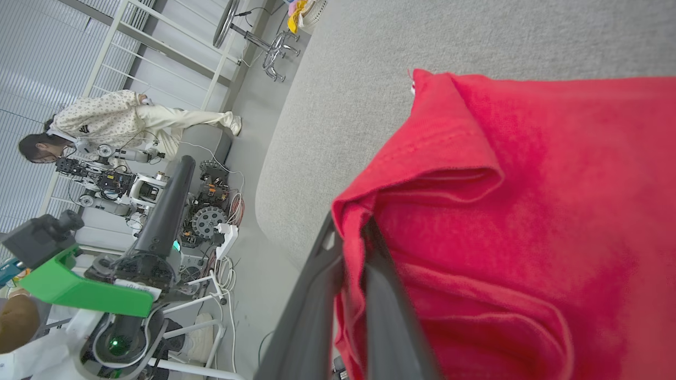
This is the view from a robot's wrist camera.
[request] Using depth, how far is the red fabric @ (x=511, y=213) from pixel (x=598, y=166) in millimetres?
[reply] 38
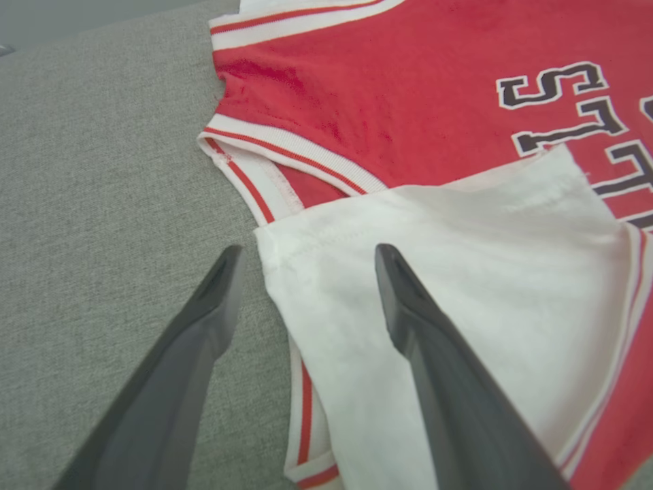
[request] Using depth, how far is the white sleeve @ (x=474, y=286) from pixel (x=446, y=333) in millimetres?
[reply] 69
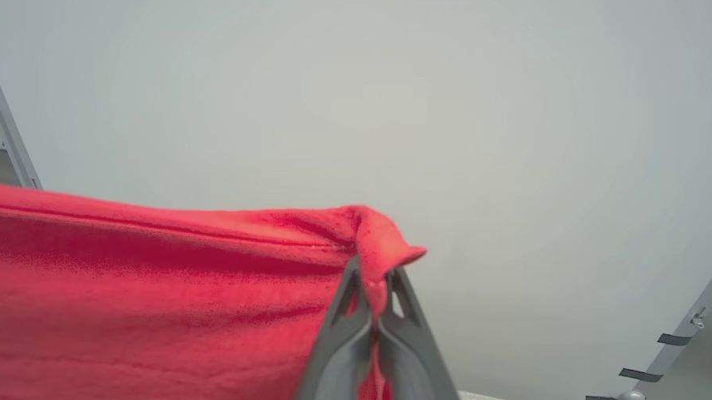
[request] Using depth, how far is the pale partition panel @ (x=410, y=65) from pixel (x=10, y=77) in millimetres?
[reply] 662
